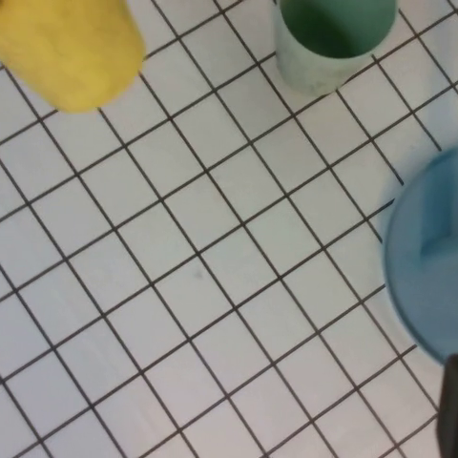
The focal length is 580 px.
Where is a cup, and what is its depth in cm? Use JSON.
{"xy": [327, 38], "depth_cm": 43.2}
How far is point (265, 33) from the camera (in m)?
0.453
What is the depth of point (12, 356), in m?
0.404
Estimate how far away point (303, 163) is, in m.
0.441
